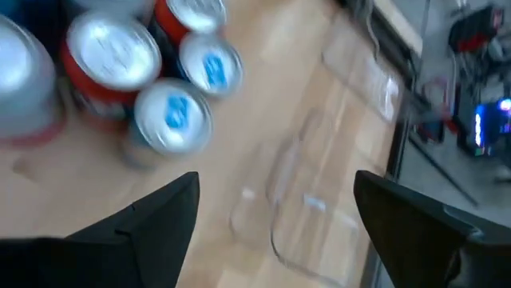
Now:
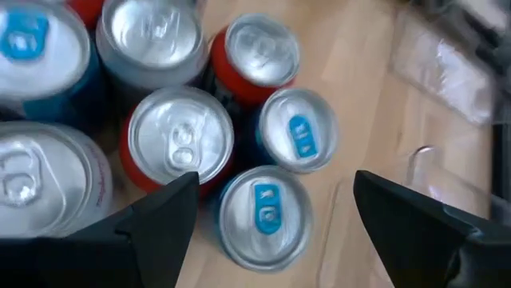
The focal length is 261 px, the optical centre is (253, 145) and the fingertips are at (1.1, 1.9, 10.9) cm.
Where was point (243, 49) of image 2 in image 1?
out of view
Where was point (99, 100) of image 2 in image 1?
[47, 9]
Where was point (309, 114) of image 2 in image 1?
[223, 59]
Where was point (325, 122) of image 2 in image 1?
[235, 65]
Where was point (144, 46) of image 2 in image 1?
out of view
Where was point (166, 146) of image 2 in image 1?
[102, 54]
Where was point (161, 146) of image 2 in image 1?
[99, 53]
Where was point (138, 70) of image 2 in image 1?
out of view
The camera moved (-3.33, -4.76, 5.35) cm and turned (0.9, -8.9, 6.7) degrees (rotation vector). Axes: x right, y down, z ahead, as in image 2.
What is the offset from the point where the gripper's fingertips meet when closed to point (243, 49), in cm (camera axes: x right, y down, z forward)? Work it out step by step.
In image 1: out of view, so can't triangulate
Estimated depth ≈ 16.9 cm
Right of the camera = (x - centre x) · depth / focal length = (243 - 253) · 16.9 / 261 = -0.6 cm
Down from the camera = (y - centre y) · depth / focal length = (49 - 145) · 16.9 / 261 = -6.2 cm
From the fingertips = (right, down, depth) - fingertips = (-0.6, -6.2, 16.9) - (1.1, 1.9, 10.9) = (-1.7, -8.1, 6.0) cm
Between the fingers? no
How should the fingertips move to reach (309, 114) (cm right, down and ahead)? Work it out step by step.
In image 1: (223, 59)
Lens distortion: small
Without the rotation = (223, 59) rotated by (-0.9, 8.9, -6.7) degrees = (254, 66)
Shift in x = 254 - 309 = -55 px
Pixels from centre = 254 - 253 = 1 px
Depth = (focal length · move right - pixels from centre · move ahead) / shift = (261 · (-3.33) - 1 · 5.35) / (-55) = (-869.13 - 5.35) / (-55) = -874.48 / (-55) = 15.9 cm
Right of the camera = (x - centre x) · depth / focal length = (309 - 253) · 15.9 / 261 = 3.4 cm
Down from the camera = (y - centre y) · depth / focal length = (114 - 145) · 15.9 / 261 = -1.9 cm
From the fingertips = (right, down, depth) - fingertips = (3.4, -1.9, 15.9) - (1.1, 1.9, 10.9) = (2.3, -3.8, 5.0) cm
Between the fingers? no
